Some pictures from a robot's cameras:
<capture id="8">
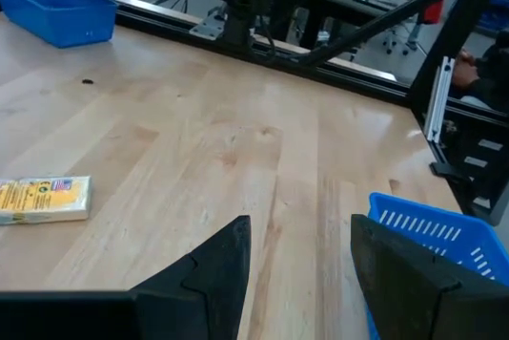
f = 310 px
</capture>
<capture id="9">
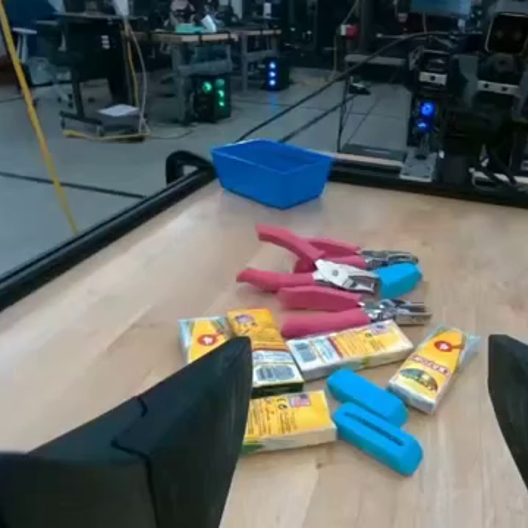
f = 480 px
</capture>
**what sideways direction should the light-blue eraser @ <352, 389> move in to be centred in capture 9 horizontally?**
left

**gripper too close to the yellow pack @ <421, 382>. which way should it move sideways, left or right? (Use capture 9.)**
left

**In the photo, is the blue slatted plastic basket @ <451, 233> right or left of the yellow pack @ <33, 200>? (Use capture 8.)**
right

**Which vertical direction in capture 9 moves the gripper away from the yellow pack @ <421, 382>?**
up

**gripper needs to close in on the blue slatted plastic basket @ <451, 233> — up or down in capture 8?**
down

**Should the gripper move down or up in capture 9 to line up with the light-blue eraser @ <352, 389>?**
down

